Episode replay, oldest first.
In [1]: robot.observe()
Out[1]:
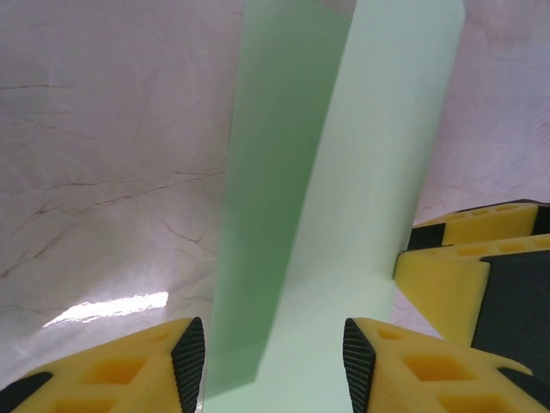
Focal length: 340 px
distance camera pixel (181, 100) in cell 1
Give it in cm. 10.8 cm.
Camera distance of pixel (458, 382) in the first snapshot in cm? 5.9 cm.
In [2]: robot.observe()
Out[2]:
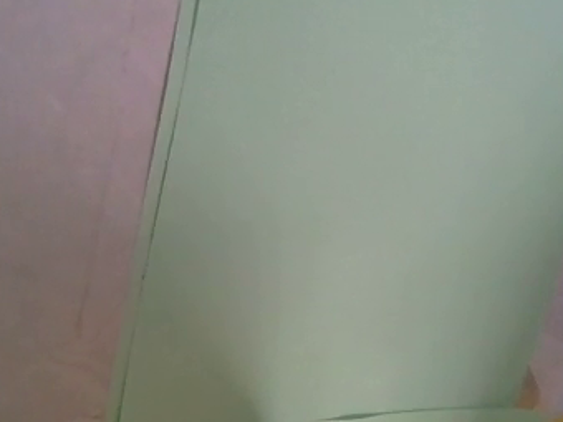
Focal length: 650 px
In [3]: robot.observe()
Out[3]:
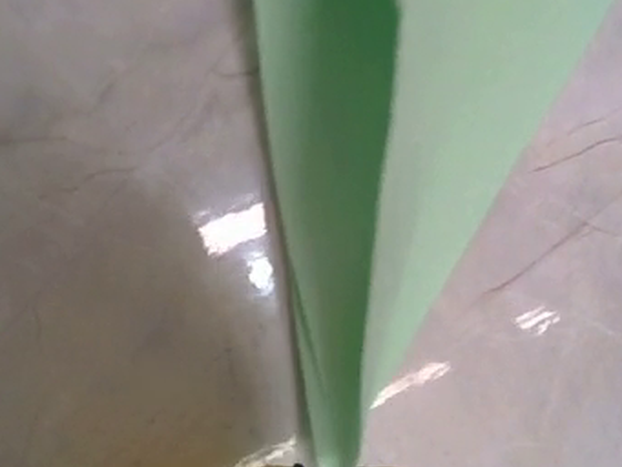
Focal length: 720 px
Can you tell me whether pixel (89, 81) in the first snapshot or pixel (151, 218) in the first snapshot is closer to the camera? Pixel (89, 81) in the first snapshot.
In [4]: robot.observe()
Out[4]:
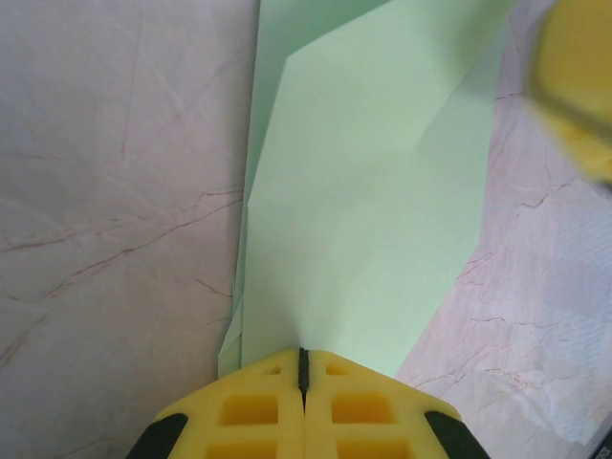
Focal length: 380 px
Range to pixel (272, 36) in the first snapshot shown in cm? 12.4 cm.
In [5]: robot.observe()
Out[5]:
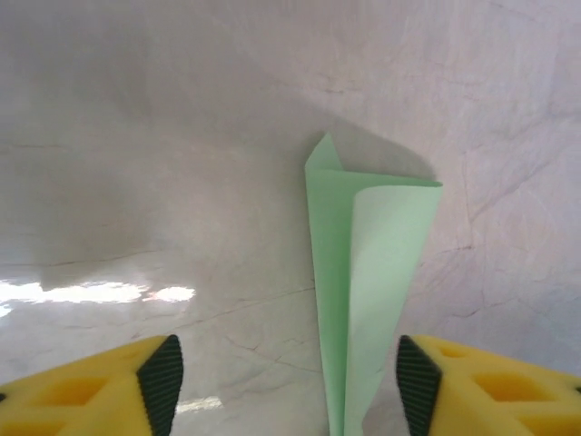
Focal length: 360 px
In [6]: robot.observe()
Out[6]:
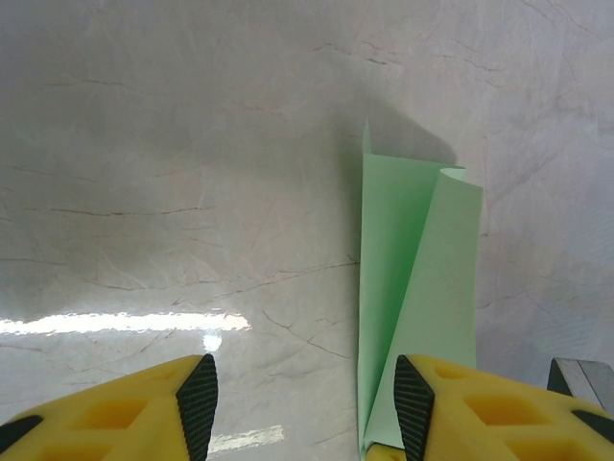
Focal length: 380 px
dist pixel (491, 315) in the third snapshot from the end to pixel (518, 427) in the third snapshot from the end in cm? 9.6 cm.
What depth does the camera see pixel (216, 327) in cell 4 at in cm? 8.0 cm.
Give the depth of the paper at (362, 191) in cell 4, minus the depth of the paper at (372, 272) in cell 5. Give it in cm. -6.3 cm.
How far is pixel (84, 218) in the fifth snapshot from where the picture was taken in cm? 10.4 cm.
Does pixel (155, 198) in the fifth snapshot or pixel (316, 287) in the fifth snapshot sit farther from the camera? Pixel (316, 287) in the fifth snapshot.
